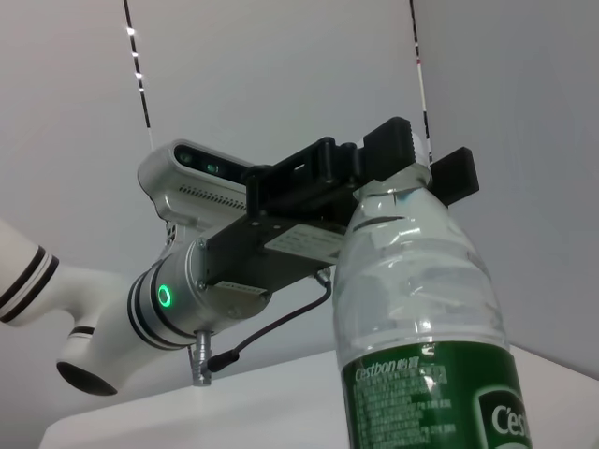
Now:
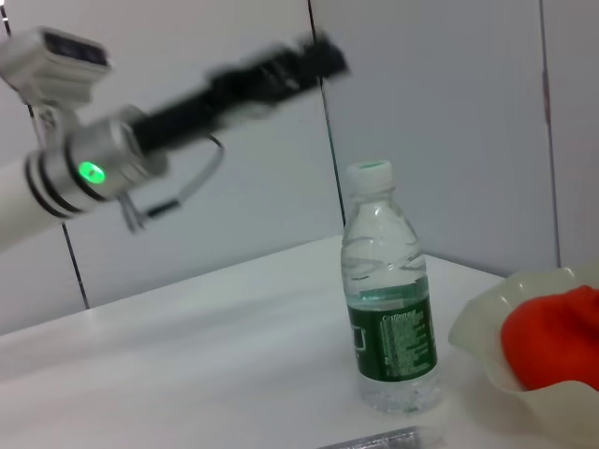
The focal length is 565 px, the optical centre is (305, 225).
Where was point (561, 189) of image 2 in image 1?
out of view
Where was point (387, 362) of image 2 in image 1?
out of view
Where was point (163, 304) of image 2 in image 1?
[264, 384]
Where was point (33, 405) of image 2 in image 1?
out of view
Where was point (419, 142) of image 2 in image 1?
[535, 238]
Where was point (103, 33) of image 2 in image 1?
[229, 124]
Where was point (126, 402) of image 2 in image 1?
out of view
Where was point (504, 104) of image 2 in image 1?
out of view
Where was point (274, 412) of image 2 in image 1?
out of view
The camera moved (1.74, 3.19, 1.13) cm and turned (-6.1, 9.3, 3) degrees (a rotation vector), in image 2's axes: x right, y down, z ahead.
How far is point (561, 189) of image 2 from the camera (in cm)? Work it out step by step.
In image 1: out of view, so can't triangulate
Depth by eye ≈ 53.1 cm
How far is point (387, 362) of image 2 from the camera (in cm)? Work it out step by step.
In image 1: out of view, so can't triangulate
Depth by eye ≈ 38.9 cm
